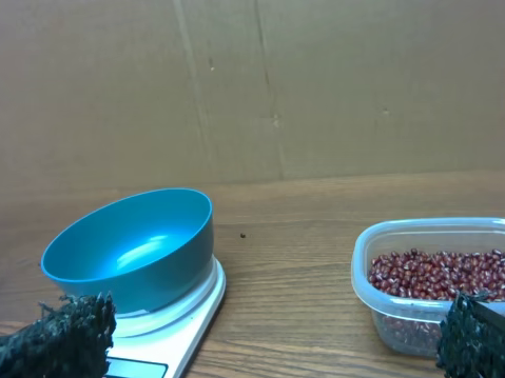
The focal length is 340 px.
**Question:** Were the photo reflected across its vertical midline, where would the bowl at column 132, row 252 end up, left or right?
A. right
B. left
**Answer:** A

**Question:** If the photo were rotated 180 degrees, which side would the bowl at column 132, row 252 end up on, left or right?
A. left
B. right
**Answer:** B

